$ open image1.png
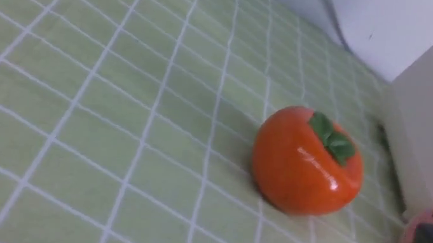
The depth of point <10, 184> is 10.4 inches.
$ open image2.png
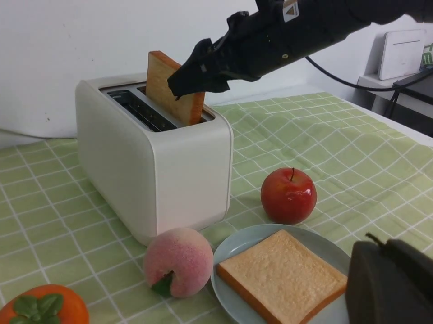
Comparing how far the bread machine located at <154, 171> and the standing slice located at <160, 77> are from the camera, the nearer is the bread machine.
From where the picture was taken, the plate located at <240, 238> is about 20.7 inches away.
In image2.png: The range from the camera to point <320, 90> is 43.4 inches.
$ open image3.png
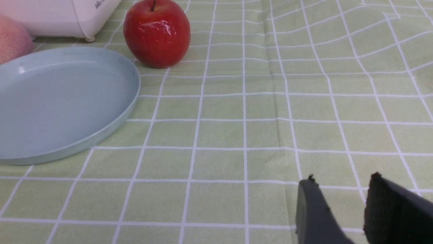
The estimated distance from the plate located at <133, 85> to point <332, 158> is 8.8 inches.
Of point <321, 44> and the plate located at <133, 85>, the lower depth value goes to the plate located at <133, 85>.
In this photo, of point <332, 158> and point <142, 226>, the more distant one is point <332, 158>.
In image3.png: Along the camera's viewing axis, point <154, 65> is 15.0 inches out.
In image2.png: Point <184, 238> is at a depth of 17.0 inches.
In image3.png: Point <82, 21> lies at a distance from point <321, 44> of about 12.4 inches.
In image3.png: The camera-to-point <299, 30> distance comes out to 17.6 inches.
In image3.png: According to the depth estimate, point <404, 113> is 12.4 inches from the camera.
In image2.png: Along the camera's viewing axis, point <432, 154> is 29.4 inches out.
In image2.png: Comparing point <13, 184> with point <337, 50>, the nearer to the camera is point <13, 184>.
